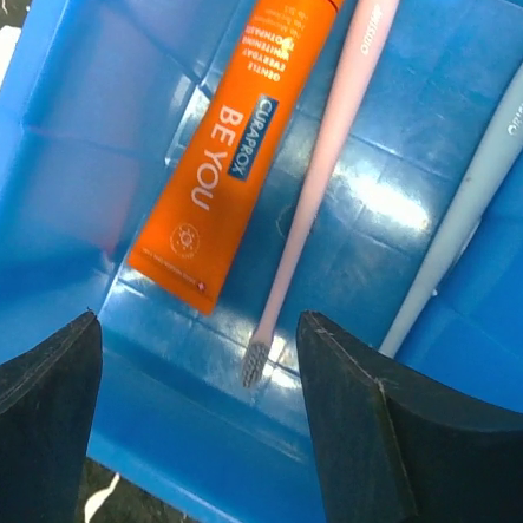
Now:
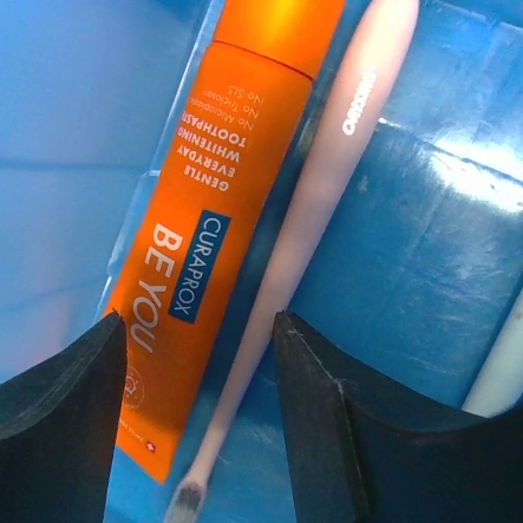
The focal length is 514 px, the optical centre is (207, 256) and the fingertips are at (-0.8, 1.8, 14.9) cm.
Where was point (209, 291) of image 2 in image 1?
[259, 155]
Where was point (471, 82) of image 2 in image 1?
[440, 22]
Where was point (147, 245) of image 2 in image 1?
[214, 123]
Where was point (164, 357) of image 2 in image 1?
[219, 212]
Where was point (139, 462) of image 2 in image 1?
[190, 301]
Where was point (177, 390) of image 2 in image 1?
[227, 237]
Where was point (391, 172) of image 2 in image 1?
[385, 83]
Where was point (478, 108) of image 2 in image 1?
[444, 40]
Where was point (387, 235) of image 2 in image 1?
[384, 128]
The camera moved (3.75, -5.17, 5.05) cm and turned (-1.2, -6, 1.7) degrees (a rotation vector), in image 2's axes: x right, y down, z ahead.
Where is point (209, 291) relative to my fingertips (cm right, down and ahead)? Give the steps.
In image 1: (259, 155)
Lens distortion: small
With the camera's turn undone = (259, 155) rotated by (1.2, 6, -1.7) degrees = (311, 140)
Shift in y = 140 − 291 = -151 px
Pixels from centre = 140 − 256 = -116 px
Depth = (focal length × move down − pixels from centre × move ahead) ÷ shift = (514 × (-5.17) − (-116) × 5.05) ÷ (-151) = (-2657.38 − (-585.8)) ÷ (-151) = -2071.58 ÷ (-151) = 13.7 cm
Right of the camera = (x − centre x) × depth ÷ focal length = (209 − 207) × 13.7 ÷ 514 = 0.1 cm
Down from the camera = (y − centre y) × depth ÷ focal length = (291 − 256) × 13.7 ÷ 514 = 0.9 cm
Offset = (right, down, depth) − fingertips = (0.1, 0.9, 13.7) − (-0.8, 1.8, 14.9) = (0.9, -0.9, -1.2) cm
Would the fingertips close on that exact spot? maybe
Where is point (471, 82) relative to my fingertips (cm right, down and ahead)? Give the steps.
In image 1: (440, 22)
Lens distortion: small
With the camera's turn undone = (440, 22) rotated by (1.2, 6, -1.7) degrees = (503, -13)
Shift in y = -13 − 82 = -95 px
Pixels from centre = -13 − 256 = -269 px
Depth = (focal length × move down − pixels from centre × move ahead) ÷ shift = (514 × (-5.17) − (-269) × 5.05) ÷ (-95) = (-2657.38 − (-1358.45)) ÷ (-95) = -1298.93 ÷ (-95) = 13.7 cm
Right of the camera = (x − centre x) × depth ÷ focal length = (471 − 207) × 13.7 ÷ 514 = 7.0 cm
Down from the camera = (y − centre y) × depth ÷ focal length = (82 − 256) × 13.7 ÷ 514 = -4.6 cm
Offset = (right, down, depth) − fingertips = (7.0, -4.6, 13.7) − (-0.8, 1.8, 14.9) = (7.8, -6.4, -1.2) cm
Would the fingertips close on that exact spot? no
